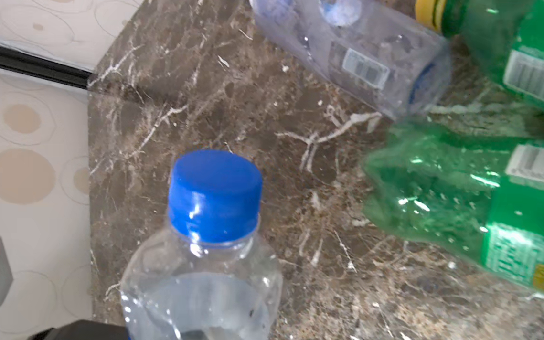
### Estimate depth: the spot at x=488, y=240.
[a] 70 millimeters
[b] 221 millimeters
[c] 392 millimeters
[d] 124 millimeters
d

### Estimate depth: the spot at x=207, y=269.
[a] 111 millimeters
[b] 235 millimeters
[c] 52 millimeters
a

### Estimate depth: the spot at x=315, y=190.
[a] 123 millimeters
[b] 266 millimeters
b

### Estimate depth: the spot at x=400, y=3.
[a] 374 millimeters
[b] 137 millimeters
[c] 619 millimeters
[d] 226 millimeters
d

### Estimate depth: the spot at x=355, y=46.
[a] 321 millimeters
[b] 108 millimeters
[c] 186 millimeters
c

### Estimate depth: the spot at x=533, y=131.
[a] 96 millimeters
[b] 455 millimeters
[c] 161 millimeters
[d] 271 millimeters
c

